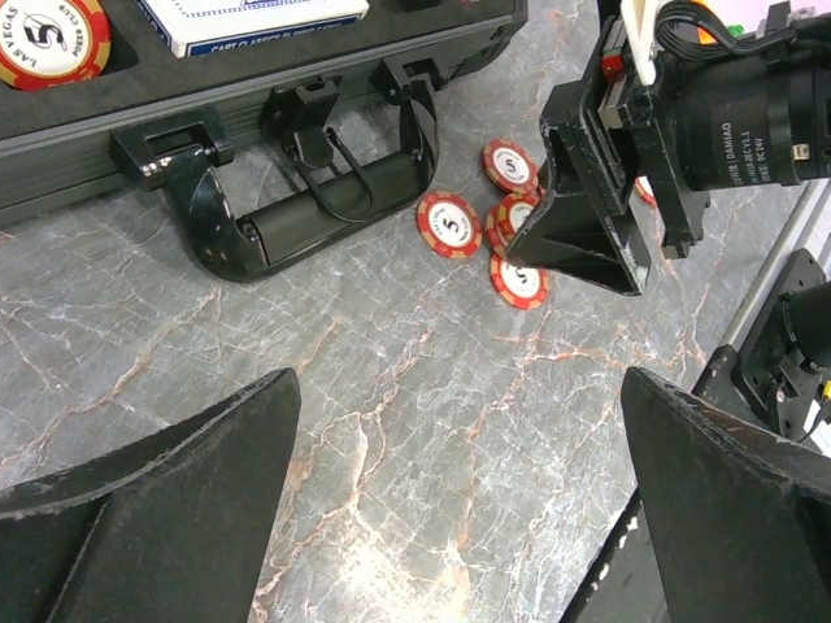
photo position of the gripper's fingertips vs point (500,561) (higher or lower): higher
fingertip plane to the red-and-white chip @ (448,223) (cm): 15.0
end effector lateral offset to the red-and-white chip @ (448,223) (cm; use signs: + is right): -0.7
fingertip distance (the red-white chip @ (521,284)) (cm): 17.3
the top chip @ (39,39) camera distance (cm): 17.9
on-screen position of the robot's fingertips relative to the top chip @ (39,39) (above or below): below
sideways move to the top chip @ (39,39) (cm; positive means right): -13.5
